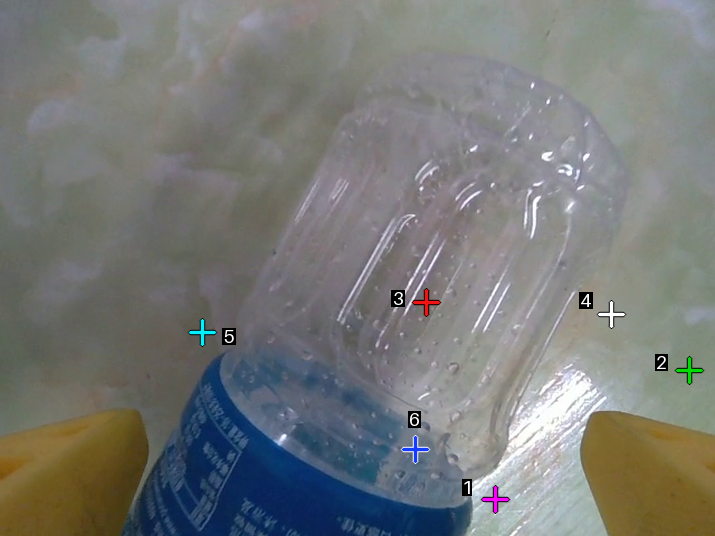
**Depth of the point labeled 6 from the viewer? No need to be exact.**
roughly 7 cm

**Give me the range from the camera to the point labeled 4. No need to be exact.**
roughly 14 cm

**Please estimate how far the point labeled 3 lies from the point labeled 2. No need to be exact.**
roughly 9 cm

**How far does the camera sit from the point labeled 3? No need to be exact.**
roughly 13 cm

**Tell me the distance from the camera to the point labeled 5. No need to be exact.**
roughly 13 cm

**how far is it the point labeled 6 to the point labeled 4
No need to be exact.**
roughly 10 cm

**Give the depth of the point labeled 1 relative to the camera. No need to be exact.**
roughly 14 cm

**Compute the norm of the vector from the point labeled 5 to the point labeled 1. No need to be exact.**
roughly 10 cm

